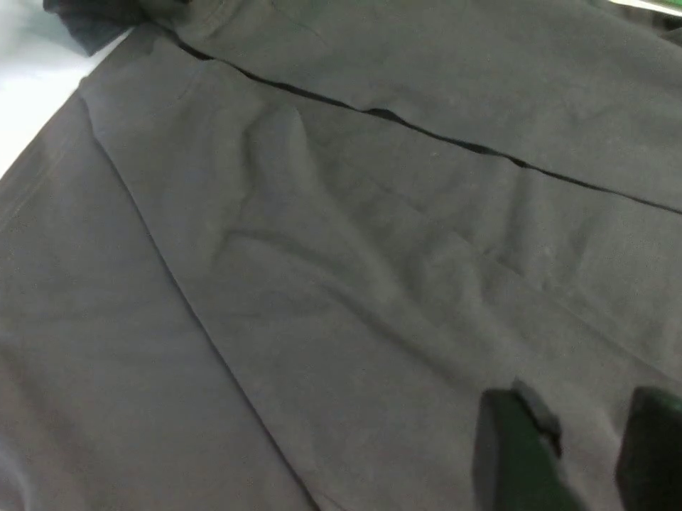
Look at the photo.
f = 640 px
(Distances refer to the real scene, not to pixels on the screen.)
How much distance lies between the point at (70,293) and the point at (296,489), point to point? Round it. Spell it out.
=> seven inches
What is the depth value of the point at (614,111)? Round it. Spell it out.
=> seventeen inches
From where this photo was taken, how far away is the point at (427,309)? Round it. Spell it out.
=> fourteen inches
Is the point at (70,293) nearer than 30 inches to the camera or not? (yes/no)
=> yes
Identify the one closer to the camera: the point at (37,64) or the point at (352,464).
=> the point at (352,464)
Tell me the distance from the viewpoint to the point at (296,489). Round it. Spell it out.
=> thirteen inches
